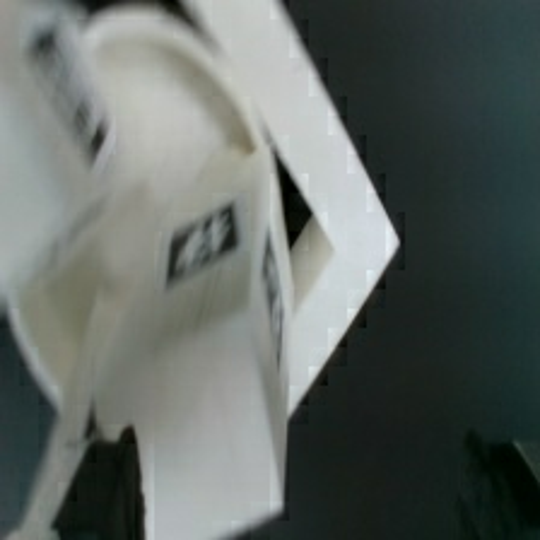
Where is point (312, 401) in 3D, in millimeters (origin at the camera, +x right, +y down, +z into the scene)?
(21, 41, 206)

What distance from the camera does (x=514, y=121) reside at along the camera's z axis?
18.7 cm

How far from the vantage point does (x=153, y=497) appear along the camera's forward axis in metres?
0.097

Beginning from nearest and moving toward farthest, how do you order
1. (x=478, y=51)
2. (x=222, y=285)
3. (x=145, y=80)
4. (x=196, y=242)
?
(x=222, y=285) < (x=196, y=242) < (x=145, y=80) < (x=478, y=51)

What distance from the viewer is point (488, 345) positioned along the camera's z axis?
0.217 metres

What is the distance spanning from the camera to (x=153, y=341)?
0.295ft

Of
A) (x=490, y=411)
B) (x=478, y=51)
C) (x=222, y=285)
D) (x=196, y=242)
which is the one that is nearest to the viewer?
(x=222, y=285)

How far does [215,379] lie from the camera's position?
0.288 feet

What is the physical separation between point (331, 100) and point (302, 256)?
4.1cm

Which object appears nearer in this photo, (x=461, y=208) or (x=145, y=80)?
(x=145, y=80)

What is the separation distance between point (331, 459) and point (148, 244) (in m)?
0.122

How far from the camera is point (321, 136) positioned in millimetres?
142

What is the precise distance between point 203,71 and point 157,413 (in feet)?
0.282

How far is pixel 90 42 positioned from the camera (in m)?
0.125

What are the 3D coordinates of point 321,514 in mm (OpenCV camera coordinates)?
(28, 83, 227)

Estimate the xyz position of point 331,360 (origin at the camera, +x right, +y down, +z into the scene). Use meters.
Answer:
(0.031, 0.028, 0.202)

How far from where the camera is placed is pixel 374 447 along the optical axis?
8.71 inches

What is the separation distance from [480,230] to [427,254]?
29 mm

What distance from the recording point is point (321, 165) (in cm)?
14.5

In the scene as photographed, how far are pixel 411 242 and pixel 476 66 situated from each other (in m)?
0.054

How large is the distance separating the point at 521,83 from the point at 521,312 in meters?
0.075

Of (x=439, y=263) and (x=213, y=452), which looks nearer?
(x=213, y=452)

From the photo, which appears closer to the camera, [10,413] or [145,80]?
[145,80]
